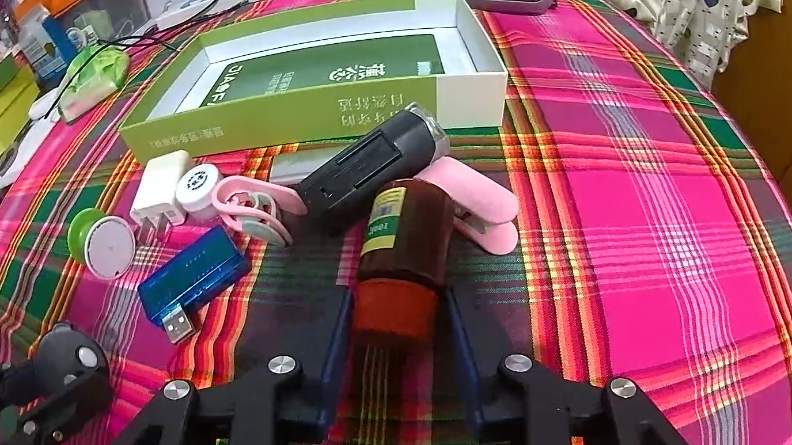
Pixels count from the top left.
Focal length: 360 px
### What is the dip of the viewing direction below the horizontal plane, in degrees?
roughly 53 deg

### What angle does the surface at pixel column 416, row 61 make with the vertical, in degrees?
roughly 89 deg

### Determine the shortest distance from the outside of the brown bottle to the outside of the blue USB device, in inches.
roughly 2.1 inches

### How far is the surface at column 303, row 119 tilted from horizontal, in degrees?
roughly 90 deg

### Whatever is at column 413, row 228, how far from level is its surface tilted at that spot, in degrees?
roughly 15 deg

